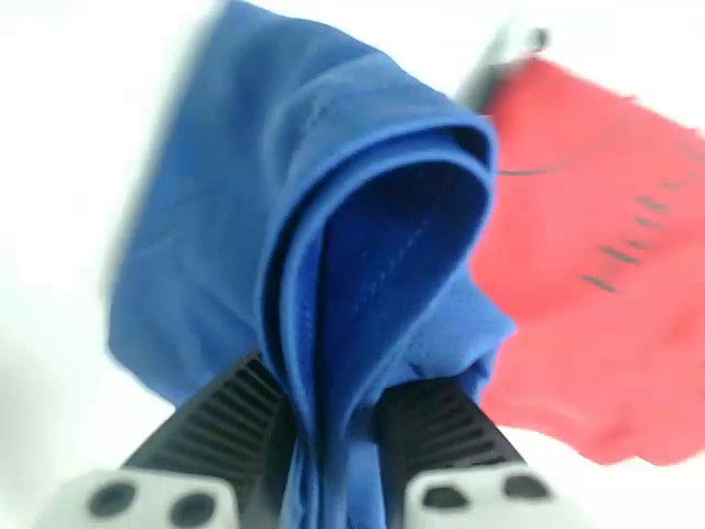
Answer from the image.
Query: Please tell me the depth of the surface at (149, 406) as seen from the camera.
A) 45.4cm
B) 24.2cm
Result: B)
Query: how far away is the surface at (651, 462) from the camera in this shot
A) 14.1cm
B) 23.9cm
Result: B)
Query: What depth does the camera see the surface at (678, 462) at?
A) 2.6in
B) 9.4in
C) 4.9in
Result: B)
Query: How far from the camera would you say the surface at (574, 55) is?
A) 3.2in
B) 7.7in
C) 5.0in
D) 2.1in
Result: B)
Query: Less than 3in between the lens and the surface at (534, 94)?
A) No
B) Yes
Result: A)
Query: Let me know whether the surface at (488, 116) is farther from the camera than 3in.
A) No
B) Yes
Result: B)
